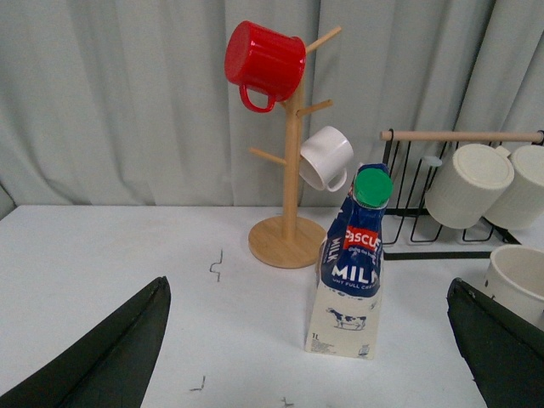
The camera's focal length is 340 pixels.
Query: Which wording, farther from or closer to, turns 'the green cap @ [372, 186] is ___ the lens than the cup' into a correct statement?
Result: closer to
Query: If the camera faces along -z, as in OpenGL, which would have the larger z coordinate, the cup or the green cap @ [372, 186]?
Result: the green cap
